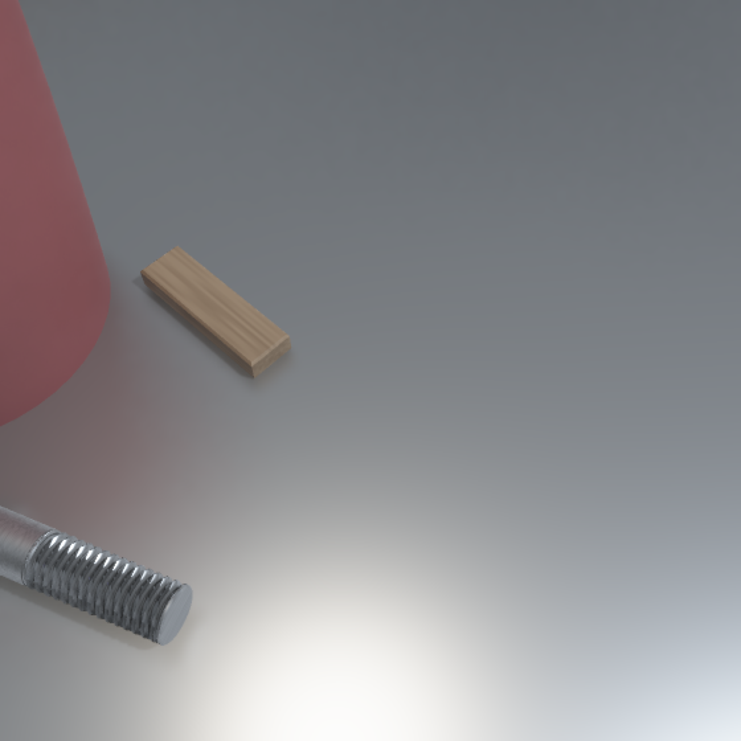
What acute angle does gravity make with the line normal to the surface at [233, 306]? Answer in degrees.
0
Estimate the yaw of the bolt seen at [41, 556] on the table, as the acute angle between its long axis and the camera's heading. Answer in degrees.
67
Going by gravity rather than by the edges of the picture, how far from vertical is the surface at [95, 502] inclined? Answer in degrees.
90
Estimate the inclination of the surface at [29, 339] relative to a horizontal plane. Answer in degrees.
86
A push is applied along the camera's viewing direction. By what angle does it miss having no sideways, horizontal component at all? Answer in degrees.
34
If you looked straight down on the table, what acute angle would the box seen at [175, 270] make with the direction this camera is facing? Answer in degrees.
46
